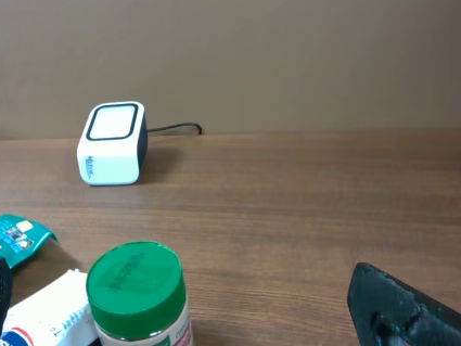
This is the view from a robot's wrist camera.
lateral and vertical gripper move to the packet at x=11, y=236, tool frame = 18.0 centimetres left / 16.6 centimetres down.
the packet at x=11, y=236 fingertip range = 33.2 centimetres.
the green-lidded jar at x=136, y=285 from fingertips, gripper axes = 2.9 centimetres left / 10.3 centimetres down / 9.8 centimetres forward.
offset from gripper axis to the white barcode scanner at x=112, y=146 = 9.8 centimetres left / 13.2 centimetres down.
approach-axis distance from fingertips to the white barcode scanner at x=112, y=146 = 38.1 centimetres.
